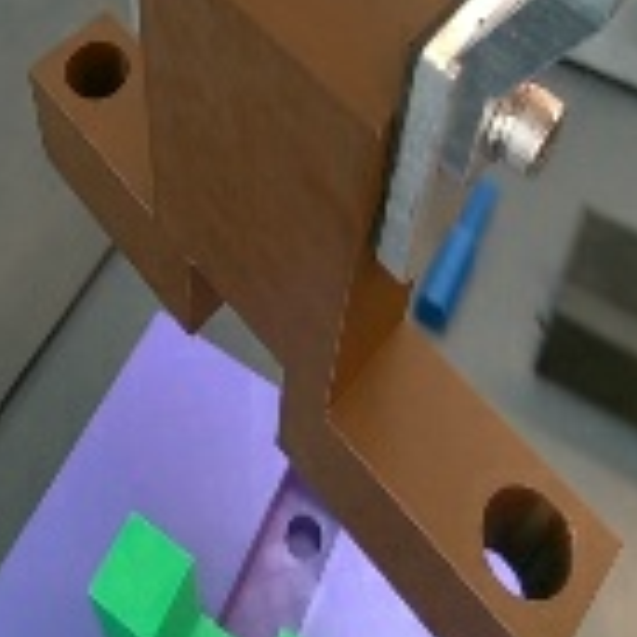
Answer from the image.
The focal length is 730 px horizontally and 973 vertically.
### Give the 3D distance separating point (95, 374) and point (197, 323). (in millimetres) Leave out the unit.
247

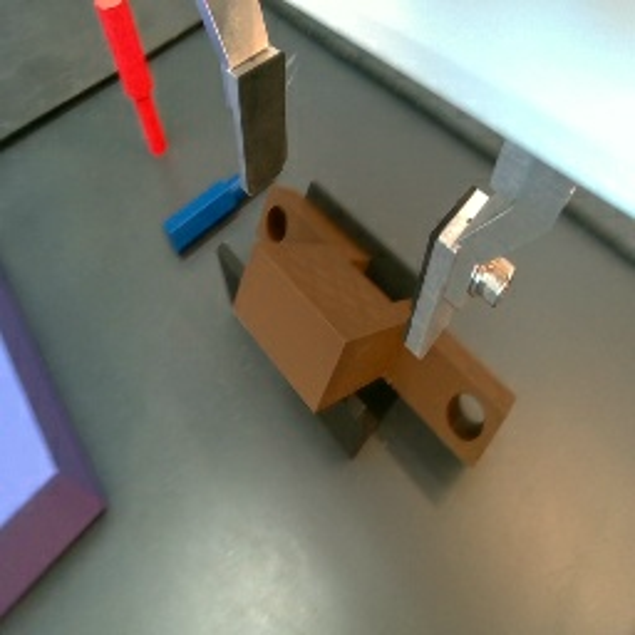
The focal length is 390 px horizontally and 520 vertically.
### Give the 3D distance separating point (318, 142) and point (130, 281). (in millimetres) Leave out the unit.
189

